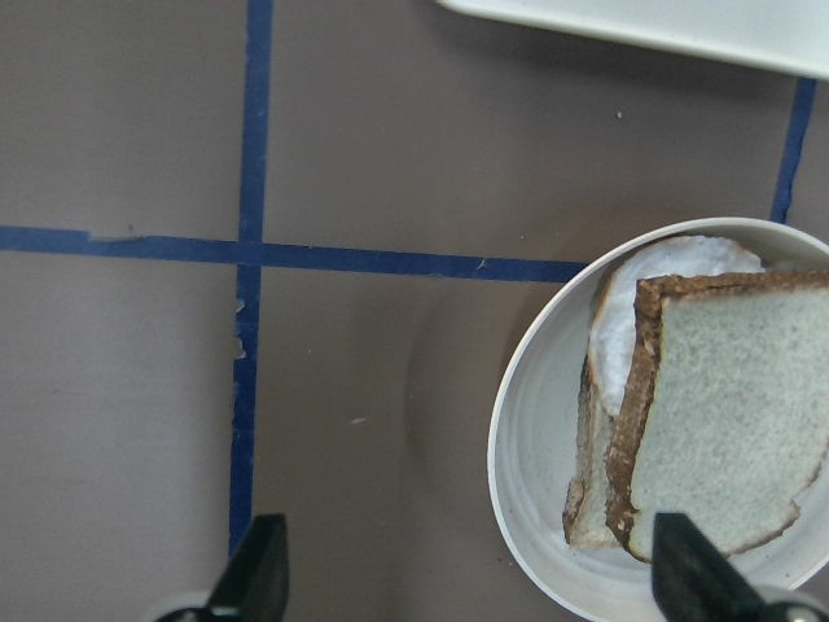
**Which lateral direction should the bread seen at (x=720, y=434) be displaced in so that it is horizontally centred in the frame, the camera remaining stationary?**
Left

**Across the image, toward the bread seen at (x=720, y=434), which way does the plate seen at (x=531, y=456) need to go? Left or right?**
Right

